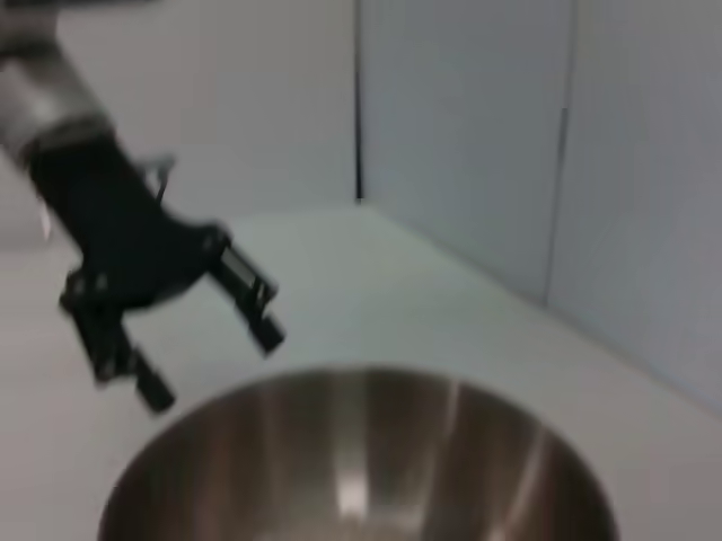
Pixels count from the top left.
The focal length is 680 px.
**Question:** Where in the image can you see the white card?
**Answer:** I don't see a white card.

**Question:** How much more depth does the surface at (311,135) have than the surface at (612,395)?
**Answer:** The surface at (311,135) sits 421 millimeters further back.

**Question:** what's the real distance the bowl at pixel (361,452) to the surface at (429,122)
**Answer:** Roughly 517 millimeters.

**Question:** depth check: the surface at (223,484) vs the surface at (613,195), which is farther
**Answer:** The more distant is the surface at (613,195).

